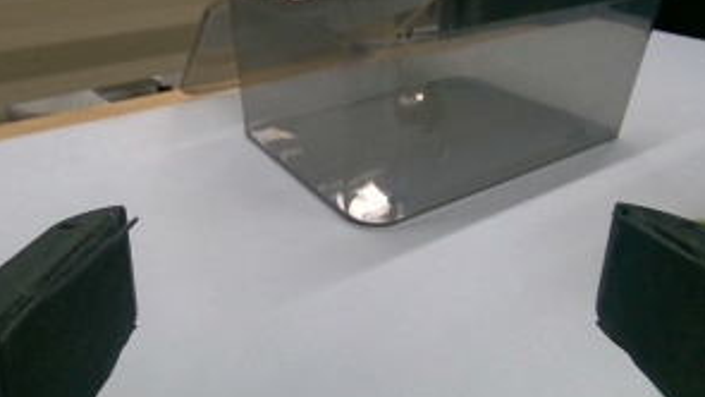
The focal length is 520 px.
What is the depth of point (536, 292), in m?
0.228
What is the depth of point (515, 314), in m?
0.217
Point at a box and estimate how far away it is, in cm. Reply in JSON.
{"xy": [433, 77], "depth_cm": 24.2}
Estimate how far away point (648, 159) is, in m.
0.332
